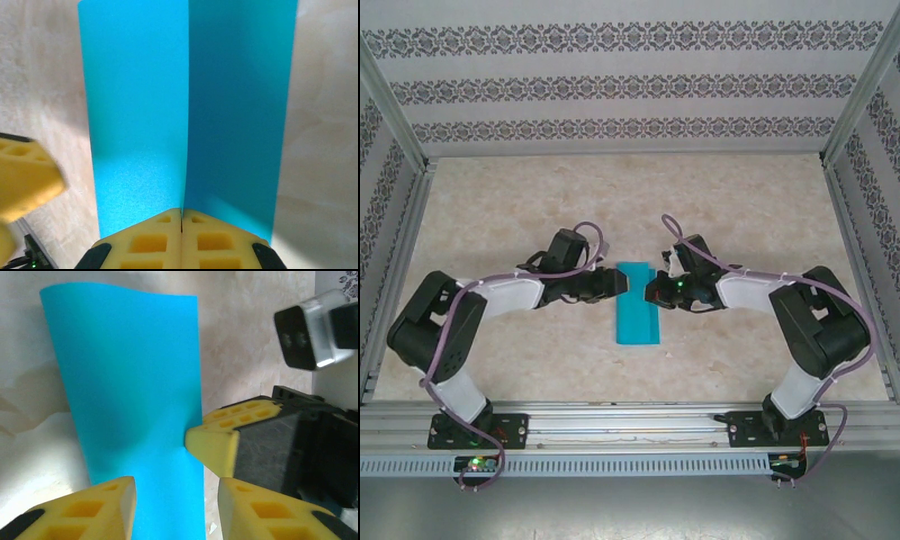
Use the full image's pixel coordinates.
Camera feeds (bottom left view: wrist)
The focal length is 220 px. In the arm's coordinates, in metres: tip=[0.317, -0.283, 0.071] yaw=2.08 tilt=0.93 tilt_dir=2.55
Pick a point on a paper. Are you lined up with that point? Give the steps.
Paper: at (129, 377)
Where the gripper would land, going straight down: (117, 465)
Gap right in the picture ≈ 0.003 m
Gap up in the picture ≈ 0.048 m
Picture right, in the arm's axes = (cos(yaw), sin(yaw)) = (cos(2.08), sin(2.08)) = (-0.487, 0.873)
Picture up, in the arm's axes = (-sin(yaw), cos(yaw)) = (-0.873, -0.487)
Move = gap right × picture right + gap up × picture up = 0.003 × (-0.487, 0.873) + 0.048 × (-0.873, -0.487) = (-0.043, -0.021) m
New position = tip + move = (0.317, -0.283) + (-0.043, -0.021) = (0.274, -0.304) m
Distance to move = √((-0.043)² + (-0.021)²) = 0.048 m
Lined up (within 0.02 m)? 0.048 ≥ 0.02, so no
